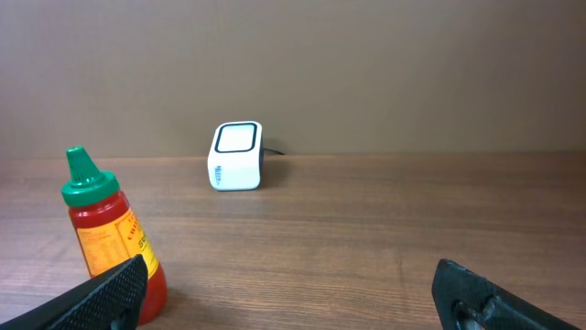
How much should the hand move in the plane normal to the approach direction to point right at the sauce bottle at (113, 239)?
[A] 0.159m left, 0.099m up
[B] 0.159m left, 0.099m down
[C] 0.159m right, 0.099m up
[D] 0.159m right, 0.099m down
B
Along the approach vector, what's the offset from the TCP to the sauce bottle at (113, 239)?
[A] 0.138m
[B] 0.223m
A
